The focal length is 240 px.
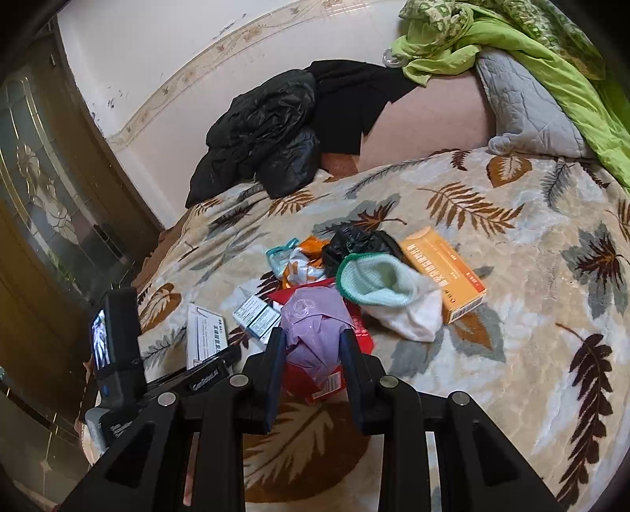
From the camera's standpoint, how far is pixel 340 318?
0.135 metres

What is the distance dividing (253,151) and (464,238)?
50.7 centimetres

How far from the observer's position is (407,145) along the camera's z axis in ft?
1.585

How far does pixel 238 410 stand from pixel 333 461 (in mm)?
131

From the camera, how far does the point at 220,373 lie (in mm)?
173

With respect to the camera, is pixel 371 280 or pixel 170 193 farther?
pixel 170 193

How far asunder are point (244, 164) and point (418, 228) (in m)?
0.466

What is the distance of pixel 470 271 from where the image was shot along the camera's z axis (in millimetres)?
191

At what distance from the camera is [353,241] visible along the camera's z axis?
216 millimetres

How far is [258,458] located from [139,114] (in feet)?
4.137

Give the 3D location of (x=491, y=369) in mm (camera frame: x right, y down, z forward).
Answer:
(145, 78, 141)

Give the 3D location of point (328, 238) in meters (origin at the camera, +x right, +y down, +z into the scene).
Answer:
(0.027, -0.050, 0.360)

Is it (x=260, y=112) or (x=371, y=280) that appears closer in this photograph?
(x=371, y=280)

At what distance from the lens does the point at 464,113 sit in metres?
0.400

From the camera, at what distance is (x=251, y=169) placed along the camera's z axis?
56.9cm

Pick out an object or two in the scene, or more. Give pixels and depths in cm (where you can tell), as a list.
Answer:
- blanket (532, 355)
- crumpled purple bag (315, 331): 12.3 cm
- red packet (327, 378)
- mint-white knit sock (390, 292): 17.2 cm

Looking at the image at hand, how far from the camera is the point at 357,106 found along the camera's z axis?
1.561 feet

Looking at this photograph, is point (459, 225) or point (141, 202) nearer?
point (459, 225)
